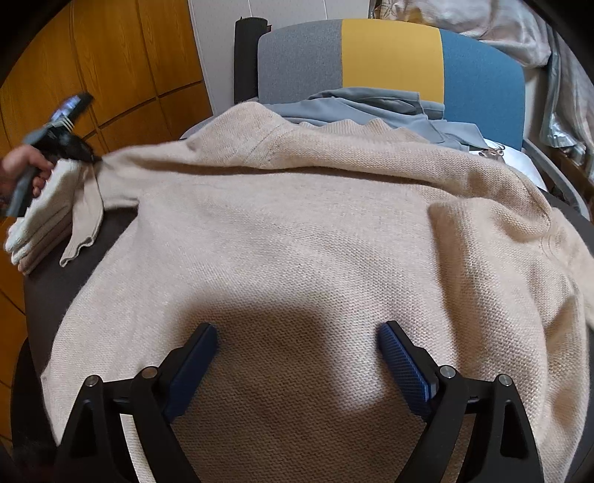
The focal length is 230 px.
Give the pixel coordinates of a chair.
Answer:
(390, 56)

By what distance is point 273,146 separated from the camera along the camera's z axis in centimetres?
19.0

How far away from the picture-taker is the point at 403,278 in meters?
0.12

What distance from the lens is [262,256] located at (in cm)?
13.8

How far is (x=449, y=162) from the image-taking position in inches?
5.73

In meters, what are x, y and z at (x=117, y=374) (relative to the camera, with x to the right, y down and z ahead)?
(-0.107, 0.068, 0.091)

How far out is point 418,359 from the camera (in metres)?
0.07

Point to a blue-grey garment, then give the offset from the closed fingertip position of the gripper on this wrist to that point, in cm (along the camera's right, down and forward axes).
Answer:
(371,104), offset (23.2, -52.1, 43.7)

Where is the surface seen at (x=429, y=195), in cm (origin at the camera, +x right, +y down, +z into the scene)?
(11.0, -5.4, 16.2)

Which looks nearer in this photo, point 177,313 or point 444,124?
point 177,313

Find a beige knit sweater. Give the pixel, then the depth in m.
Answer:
[297,223], 0.151 m

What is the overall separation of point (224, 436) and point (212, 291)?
80 mm

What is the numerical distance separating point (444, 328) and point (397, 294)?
3.3 centimetres

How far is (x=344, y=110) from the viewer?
552 mm

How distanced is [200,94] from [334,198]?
1.42 metres

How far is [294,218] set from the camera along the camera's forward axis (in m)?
0.15

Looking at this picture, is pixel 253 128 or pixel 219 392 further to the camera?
pixel 253 128

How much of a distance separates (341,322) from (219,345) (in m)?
0.06

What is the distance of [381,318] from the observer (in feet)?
0.35
